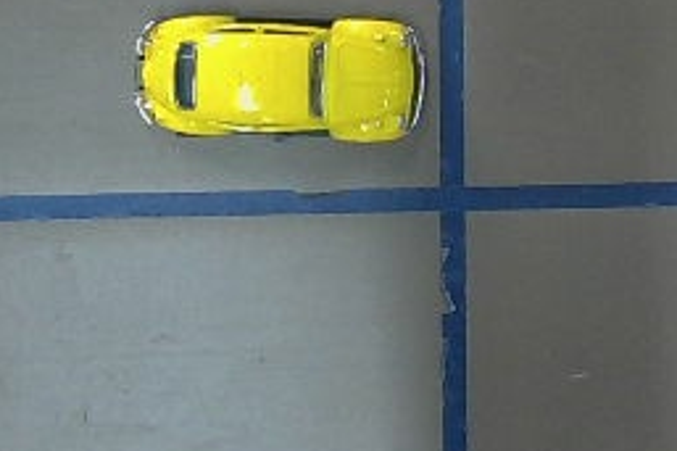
The car has a width of 4.5 centimetres.
At full length, the car measures close to 11.7 centimetres.
Measured from the camera, the car is 47.1 centimetres away.
